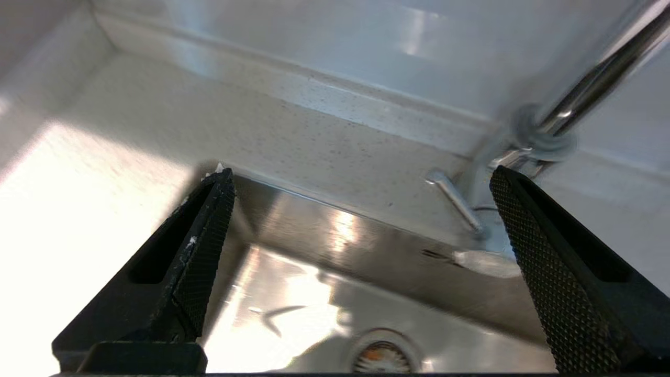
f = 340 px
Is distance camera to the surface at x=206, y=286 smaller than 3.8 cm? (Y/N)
N
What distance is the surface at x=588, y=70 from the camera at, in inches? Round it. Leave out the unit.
7
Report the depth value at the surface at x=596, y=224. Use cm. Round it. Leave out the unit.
32
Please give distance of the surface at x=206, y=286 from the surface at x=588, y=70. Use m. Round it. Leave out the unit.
0.21
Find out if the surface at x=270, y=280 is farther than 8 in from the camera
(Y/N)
Y
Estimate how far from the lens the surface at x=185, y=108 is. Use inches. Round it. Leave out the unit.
14
